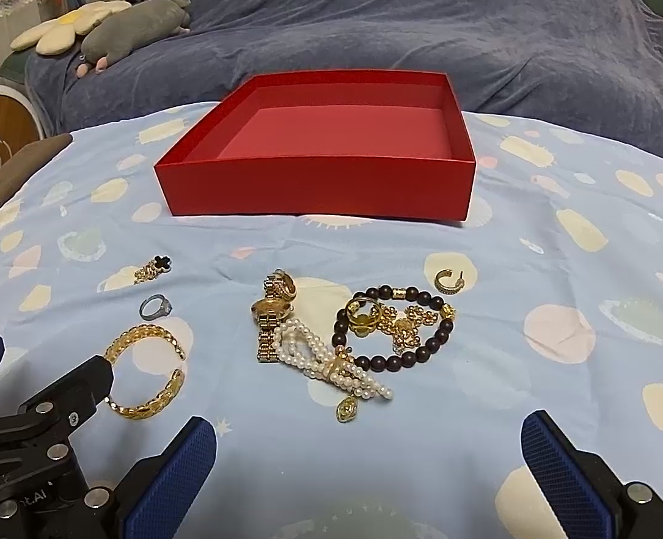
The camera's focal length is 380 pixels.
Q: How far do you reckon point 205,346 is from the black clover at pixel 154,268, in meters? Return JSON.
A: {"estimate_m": 0.086}
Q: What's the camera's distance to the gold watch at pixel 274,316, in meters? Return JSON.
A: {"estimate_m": 0.204}
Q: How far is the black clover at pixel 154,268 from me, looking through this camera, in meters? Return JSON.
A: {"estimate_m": 0.251}
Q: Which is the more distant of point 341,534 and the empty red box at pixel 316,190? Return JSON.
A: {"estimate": "empty red box at pixel 316,190"}
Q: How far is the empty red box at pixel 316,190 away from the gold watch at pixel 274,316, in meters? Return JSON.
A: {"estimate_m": 0.103}
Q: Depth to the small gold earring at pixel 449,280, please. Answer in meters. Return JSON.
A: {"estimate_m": 0.227}
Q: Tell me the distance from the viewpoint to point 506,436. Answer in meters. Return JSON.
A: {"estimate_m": 0.153}
